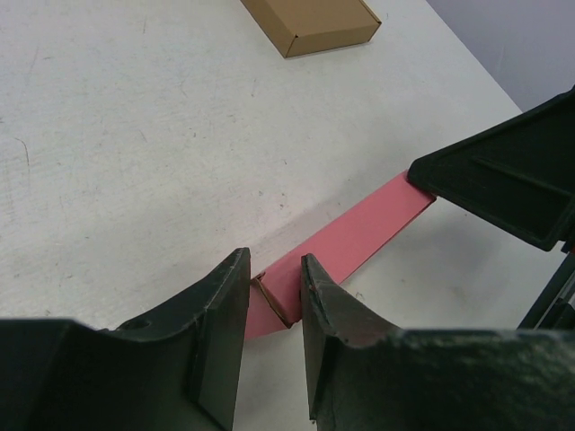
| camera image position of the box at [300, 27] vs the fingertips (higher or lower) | Higher |
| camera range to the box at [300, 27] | 32 centimetres |
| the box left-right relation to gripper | Right |
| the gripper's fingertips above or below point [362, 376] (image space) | Above |
